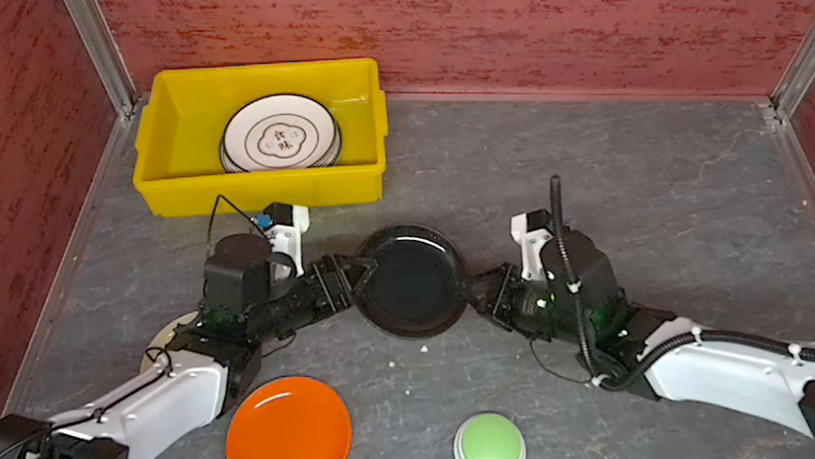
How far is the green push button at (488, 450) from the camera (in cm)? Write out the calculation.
Physical size ≈ 9.1 cm
Edges: (451, 450), (526, 450)
Size in pixels = 526 − 451 = 75 px
Focal length ≈ 690 px
Depth = focal length × physical size ÷ size in pixels = 690 × 9.1 ÷ 75 = 83.7 cm
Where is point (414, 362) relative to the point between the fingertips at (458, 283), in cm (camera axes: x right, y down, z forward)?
-5.6, 11.6, 5.7
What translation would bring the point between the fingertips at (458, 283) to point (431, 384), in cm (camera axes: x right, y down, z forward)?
-3.4, 13.9, 3.3
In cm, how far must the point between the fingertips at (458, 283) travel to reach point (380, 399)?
18.4
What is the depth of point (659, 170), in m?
1.153
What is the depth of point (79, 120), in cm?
113.1
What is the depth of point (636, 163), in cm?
116.7
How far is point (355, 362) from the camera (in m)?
0.926
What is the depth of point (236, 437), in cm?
86.1
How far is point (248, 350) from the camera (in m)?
0.686
